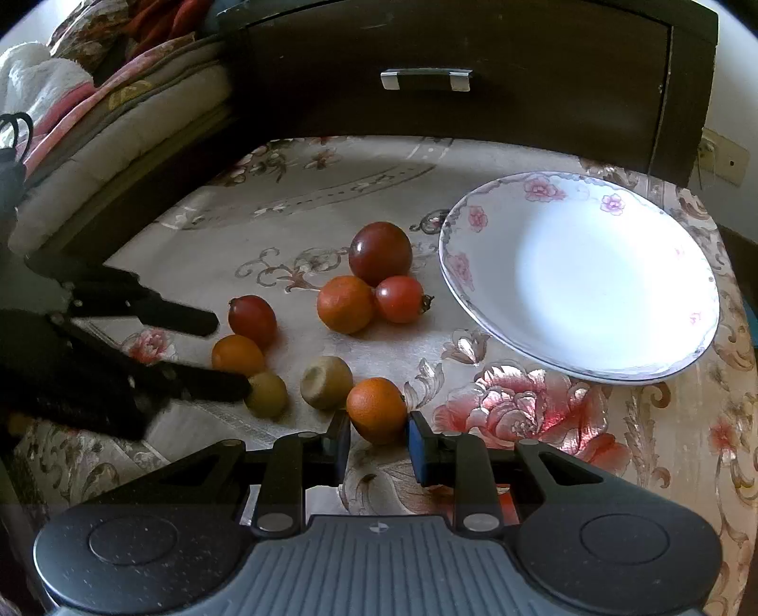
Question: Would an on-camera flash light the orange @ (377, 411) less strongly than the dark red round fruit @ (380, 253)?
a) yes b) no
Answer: b

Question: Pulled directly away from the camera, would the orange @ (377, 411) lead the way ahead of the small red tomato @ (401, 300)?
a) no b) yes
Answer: a

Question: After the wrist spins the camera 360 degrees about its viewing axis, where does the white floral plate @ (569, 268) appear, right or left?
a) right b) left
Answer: a

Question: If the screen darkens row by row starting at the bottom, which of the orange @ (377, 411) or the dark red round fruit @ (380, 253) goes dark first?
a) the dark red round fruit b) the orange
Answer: b

